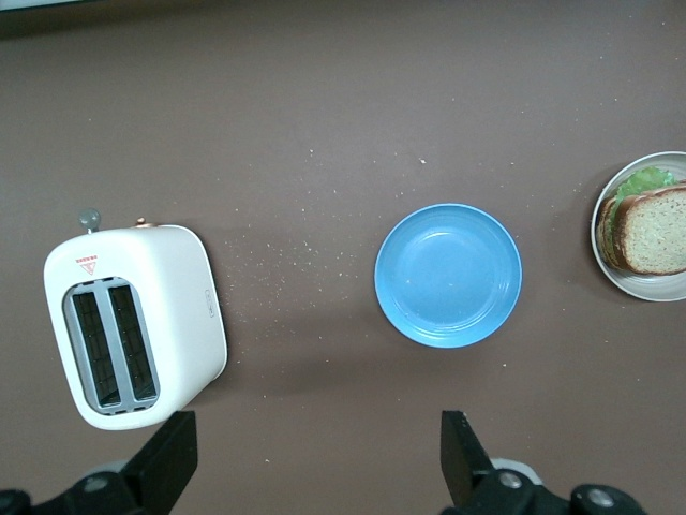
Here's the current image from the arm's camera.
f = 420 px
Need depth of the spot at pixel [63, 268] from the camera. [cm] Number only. 43.7
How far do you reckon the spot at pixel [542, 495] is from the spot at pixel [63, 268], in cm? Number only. 48.7
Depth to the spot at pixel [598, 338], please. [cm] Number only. 58.7
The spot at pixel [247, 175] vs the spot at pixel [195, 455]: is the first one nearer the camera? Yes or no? no
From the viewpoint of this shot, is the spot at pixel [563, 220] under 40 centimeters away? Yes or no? no
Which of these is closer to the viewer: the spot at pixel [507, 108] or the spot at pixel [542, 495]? spot at pixel [542, 495]
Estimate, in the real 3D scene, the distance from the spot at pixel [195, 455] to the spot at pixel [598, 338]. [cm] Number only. 60.3
